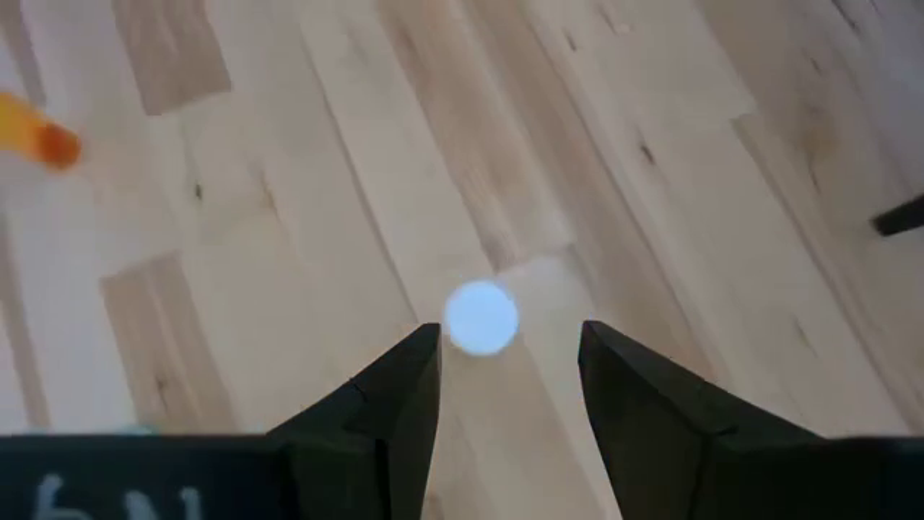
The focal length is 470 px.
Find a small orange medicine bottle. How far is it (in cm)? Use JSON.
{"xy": [36, 137], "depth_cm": 21.5}
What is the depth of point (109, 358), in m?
0.21
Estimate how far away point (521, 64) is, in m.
0.26
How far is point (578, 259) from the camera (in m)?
0.24
